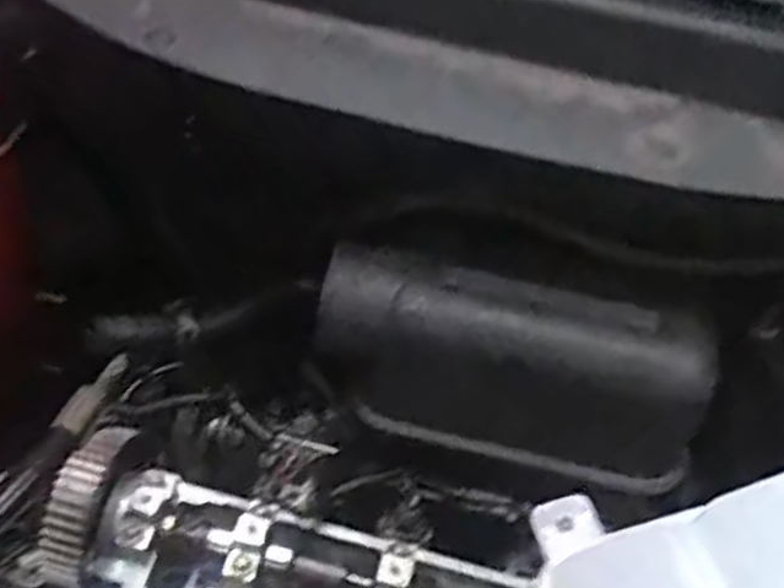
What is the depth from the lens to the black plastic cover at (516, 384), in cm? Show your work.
Edge pixels: (316, 331), (705, 415)
Physical size across the line of sight ~ 23.8 cm
Size in the image = sqrt((705 - 316)**2 + (415 - 331)**2) = 398 px
Focal length ~ 910 px
Depth = focal length * physical size / size in the image = 910 * 23.8 / 398 = 54.4 cm
